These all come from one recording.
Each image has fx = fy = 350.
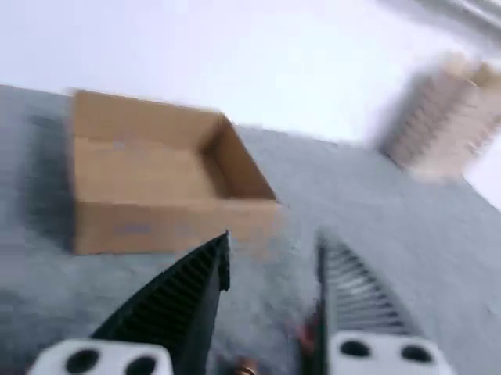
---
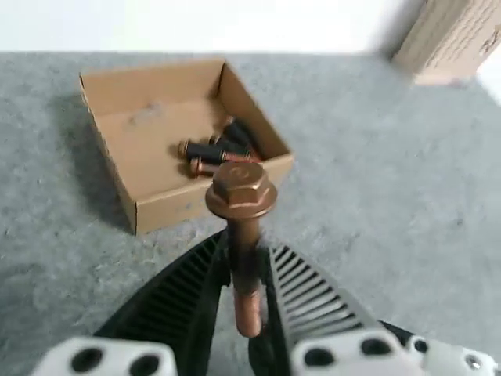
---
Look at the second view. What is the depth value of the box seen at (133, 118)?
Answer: 37 centimetres.
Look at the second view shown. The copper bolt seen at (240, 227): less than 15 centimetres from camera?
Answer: Yes.
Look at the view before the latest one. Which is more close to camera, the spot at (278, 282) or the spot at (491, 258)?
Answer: The spot at (278, 282).
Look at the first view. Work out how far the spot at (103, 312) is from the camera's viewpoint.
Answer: 22 centimetres.
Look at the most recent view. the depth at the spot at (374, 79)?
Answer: 55 centimetres.
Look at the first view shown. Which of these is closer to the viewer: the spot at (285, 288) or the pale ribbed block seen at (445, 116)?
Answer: The spot at (285, 288).
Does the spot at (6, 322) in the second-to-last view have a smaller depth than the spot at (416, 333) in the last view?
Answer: Yes.
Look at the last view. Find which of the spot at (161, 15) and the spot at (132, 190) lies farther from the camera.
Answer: The spot at (161, 15).
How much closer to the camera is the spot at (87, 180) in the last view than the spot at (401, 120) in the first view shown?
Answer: 29 centimetres.
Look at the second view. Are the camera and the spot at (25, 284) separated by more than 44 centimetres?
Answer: No.
